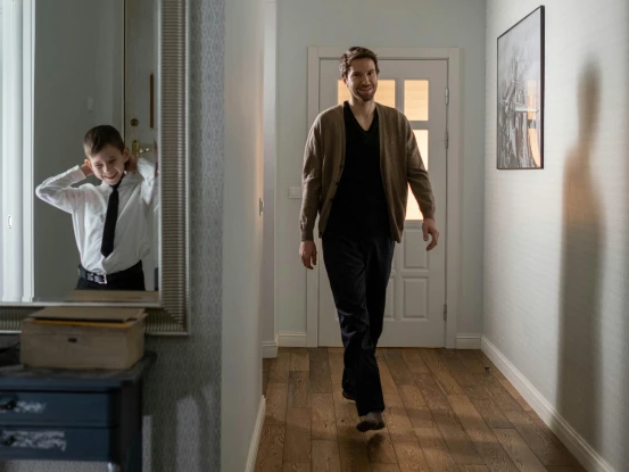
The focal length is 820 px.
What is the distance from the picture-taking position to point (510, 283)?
4.51m

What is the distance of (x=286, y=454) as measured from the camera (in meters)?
3.30

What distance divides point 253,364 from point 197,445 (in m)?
1.05

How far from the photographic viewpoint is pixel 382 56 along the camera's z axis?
16.6 ft

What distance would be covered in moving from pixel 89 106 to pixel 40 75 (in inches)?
6.2

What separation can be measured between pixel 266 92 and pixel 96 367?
10.5 ft

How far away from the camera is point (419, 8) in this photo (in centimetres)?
506

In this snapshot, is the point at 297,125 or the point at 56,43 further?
the point at 297,125

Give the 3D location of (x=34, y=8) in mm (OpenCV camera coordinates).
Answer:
(-727, -591, 2112)

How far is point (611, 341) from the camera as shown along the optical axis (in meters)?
2.97

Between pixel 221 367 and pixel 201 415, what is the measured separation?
0.14 metres

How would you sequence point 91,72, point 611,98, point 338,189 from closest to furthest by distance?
1. point 91,72
2. point 611,98
3. point 338,189

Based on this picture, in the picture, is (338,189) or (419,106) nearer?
(338,189)

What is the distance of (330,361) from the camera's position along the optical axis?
4.87 metres

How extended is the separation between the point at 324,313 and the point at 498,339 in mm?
1092

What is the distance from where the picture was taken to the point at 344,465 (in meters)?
3.17

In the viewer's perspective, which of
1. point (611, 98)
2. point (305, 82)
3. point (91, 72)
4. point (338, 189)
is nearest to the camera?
point (91, 72)

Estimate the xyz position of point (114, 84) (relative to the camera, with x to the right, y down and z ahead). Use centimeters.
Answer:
(-52, -39, 211)

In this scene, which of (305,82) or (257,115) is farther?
(305,82)

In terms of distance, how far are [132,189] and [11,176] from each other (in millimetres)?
320

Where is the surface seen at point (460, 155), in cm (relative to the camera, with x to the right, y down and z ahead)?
(91, -50, 514)

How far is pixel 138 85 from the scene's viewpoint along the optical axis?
6.92ft

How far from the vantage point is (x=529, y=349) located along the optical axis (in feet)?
13.3
